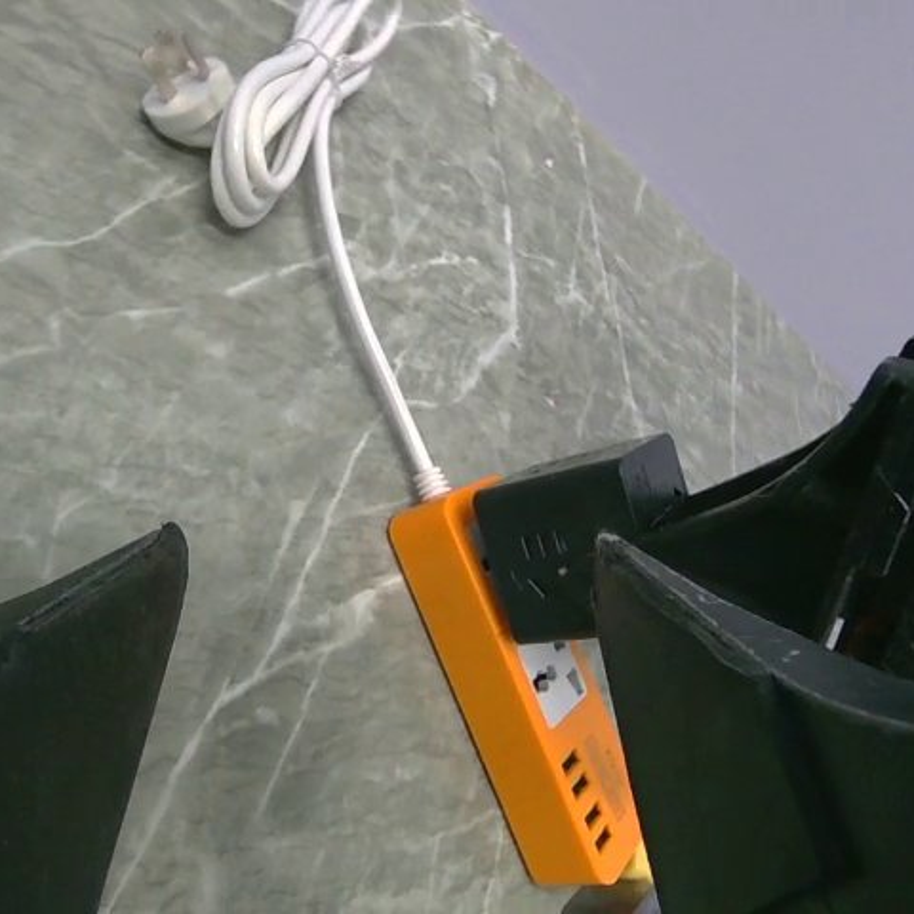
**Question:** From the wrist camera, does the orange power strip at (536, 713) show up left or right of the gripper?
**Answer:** right

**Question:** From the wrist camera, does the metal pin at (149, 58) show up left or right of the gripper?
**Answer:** left

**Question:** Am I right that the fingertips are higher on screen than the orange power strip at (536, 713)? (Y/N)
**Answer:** Y

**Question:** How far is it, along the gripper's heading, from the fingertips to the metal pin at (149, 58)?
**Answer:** about 22.1 centimetres

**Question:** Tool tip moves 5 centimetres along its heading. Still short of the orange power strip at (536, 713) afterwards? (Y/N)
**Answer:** N

